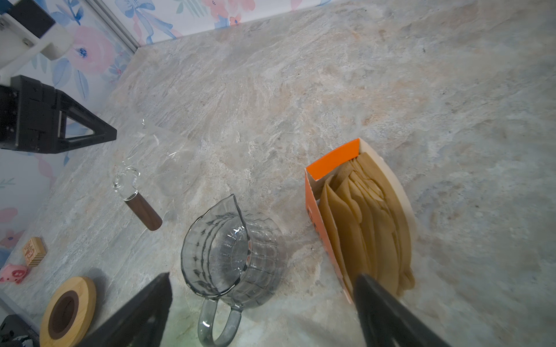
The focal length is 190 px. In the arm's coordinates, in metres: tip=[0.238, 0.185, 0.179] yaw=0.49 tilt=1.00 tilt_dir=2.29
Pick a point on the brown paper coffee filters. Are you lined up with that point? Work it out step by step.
Brown paper coffee filters: at (367, 225)
Where the gripper would land, going straight down: (307, 283)
Gap right in the picture ≈ 0.066 m
Gap up in the picture ≈ 0.041 m
Picture right, in the arm's axes = (cos(yaw), sin(yaw)) = (cos(0.49), sin(0.49)) = (0.882, 0.471)
Picture up, in the arm's axes = (-sin(yaw), cos(yaw)) = (-0.471, 0.882)
Move = gap right × picture right + gap up × picture up = 0.066 × (0.882, 0.471) + 0.041 × (-0.471, 0.882) = (0.039, 0.067) m
New position = tip + move = (0.238, 0.185) + (0.039, 0.067) = (0.277, 0.252) m
Distance to move = √(0.039² + 0.067²) = 0.078 m
Lined up (within 0.02 m)? 0.078 ≥ 0.02, so no
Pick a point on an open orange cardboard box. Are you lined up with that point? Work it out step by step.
Open orange cardboard box: at (331, 159)
Where the gripper would land, going straight down: (307, 283)
Gap right in the picture ≈ 0.045 m
Gap up in the picture ≈ 0.088 m
Picture right, in the arm's axes = (cos(yaw), sin(yaw)) = (cos(0.49), sin(0.49)) = (0.882, 0.471)
Picture up, in the arm's axes = (-sin(yaw), cos(yaw)) = (-0.471, 0.882)
Move = gap right × picture right + gap up × picture up = 0.045 × (0.882, 0.471) + 0.088 × (-0.471, 0.882) = (-0.002, 0.099) m
New position = tip + move = (0.238, 0.185) + (-0.002, 0.099) = (0.236, 0.284) m
Distance to move = √((-0.002)² + 0.099²) = 0.099 m
Lined up (within 0.02 m)? 0.099 ≥ 0.02, so no
